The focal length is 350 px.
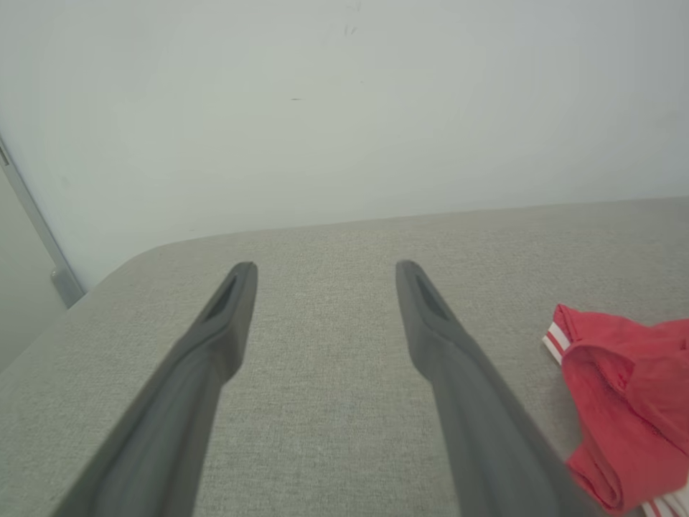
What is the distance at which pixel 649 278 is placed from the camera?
0.30 m

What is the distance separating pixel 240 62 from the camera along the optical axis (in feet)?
1.90

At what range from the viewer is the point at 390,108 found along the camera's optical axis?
0.60 metres

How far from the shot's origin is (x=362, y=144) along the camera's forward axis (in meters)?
0.63

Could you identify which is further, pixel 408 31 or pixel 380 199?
pixel 380 199

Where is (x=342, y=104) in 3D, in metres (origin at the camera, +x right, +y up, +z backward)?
(-0.002, 0.268, -0.601)

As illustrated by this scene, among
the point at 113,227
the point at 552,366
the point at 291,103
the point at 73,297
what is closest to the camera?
the point at 552,366

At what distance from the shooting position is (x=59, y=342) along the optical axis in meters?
0.36

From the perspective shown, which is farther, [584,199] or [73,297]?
[73,297]

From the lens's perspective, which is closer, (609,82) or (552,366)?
(552,366)

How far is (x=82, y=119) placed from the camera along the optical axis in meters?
0.65

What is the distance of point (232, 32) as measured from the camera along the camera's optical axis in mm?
557

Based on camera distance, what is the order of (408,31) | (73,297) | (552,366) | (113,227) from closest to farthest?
(552,366) < (408,31) < (113,227) < (73,297)

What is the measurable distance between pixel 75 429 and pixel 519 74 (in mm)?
722

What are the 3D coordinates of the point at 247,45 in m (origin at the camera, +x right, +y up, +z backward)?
(-0.160, 0.354, -0.565)

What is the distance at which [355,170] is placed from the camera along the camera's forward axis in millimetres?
658

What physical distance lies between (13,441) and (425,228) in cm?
44.2

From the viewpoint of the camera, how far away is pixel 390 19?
1.752ft

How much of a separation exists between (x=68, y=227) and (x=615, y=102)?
1.13m

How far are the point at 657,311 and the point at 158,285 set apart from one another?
494 millimetres

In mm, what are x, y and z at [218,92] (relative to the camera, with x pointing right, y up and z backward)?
(-222, 294, -606)

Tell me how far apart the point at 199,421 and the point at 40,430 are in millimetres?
295

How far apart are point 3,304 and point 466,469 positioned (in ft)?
3.13
